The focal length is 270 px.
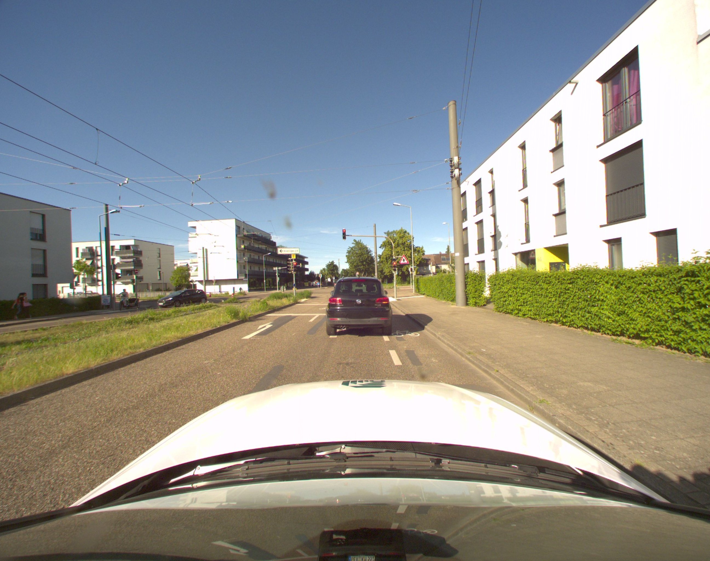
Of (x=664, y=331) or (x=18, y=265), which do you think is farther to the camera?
(x=18, y=265)

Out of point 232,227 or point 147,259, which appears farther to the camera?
point 147,259

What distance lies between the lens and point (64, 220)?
2375 cm

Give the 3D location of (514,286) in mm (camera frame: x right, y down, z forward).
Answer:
(5282, 265, 9109)

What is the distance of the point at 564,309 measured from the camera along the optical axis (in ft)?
22.6

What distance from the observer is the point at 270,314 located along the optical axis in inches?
506

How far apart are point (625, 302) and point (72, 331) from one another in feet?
56.3

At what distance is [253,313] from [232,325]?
2.41 metres

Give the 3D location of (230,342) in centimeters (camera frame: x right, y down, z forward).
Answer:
(-333, 161, 682)

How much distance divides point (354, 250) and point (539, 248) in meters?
58.7

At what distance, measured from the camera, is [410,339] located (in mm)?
6882

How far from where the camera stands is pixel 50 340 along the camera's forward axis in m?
8.30

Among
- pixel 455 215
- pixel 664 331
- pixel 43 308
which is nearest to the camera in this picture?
pixel 664 331

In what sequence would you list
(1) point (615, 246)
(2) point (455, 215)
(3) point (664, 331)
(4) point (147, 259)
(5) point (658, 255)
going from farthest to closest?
1. (4) point (147, 259)
2. (2) point (455, 215)
3. (1) point (615, 246)
4. (5) point (658, 255)
5. (3) point (664, 331)

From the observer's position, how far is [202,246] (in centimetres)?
5918

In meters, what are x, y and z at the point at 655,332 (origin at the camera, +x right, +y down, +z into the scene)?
(5.31, 0.94, 4.77)

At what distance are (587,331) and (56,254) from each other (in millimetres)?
35985

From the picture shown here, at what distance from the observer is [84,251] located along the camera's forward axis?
199 feet

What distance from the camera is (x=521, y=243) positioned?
14.3m

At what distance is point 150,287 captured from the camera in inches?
2440

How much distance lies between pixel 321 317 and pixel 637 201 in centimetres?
1166

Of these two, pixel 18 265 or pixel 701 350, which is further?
pixel 18 265

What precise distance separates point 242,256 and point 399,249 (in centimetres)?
3650
